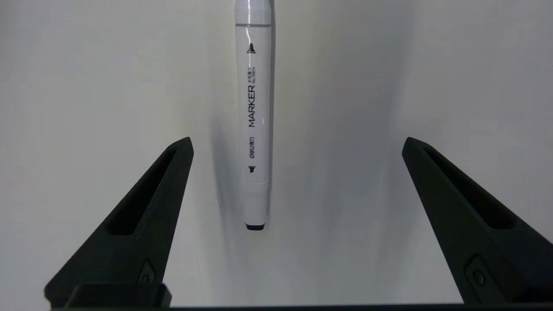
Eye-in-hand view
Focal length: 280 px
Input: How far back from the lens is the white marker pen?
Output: 0.118m
